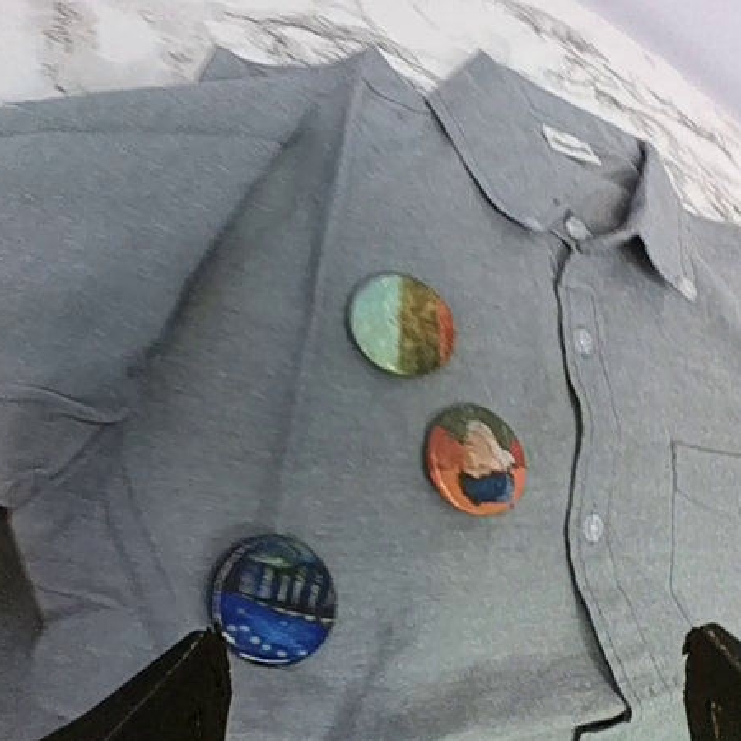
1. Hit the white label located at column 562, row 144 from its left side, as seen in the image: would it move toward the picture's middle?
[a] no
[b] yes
a
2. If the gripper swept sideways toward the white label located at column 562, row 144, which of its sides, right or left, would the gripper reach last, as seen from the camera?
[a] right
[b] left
a
